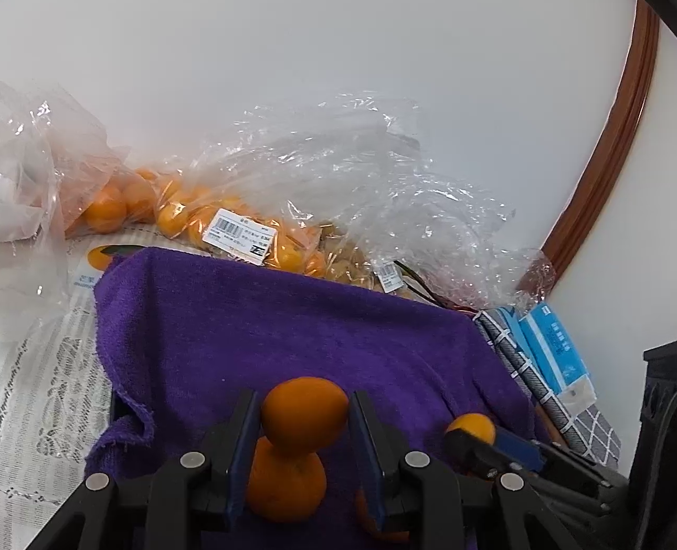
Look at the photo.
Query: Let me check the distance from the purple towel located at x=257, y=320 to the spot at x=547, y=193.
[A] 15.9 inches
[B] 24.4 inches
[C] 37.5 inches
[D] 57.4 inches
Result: [B] 24.4 inches
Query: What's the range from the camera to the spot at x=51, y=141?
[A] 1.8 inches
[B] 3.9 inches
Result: [B] 3.9 inches
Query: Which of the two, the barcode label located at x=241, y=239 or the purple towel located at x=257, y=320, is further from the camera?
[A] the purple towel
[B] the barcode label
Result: [B] the barcode label
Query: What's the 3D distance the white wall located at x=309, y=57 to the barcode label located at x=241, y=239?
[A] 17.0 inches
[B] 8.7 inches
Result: [B] 8.7 inches
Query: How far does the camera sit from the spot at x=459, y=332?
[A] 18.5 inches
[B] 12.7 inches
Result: [B] 12.7 inches
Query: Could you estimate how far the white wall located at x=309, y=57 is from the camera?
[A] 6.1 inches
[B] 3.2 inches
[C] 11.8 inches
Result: [C] 11.8 inches
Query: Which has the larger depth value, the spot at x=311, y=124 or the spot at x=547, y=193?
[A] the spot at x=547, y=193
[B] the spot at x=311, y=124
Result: [A] the spot at x=547, y=193
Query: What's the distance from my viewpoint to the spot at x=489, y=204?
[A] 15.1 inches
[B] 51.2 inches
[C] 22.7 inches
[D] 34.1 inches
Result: [A] 15.1 inches
